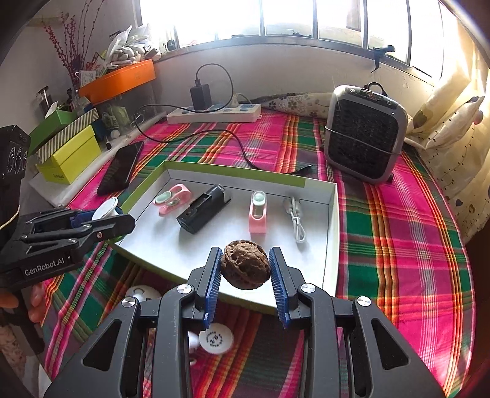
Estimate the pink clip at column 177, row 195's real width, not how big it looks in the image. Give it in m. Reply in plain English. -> 0.024 m wide.
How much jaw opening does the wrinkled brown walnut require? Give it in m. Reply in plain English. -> About 0.028 m, judging by the image.
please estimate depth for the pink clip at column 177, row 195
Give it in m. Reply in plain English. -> 0.225 m, roughly.
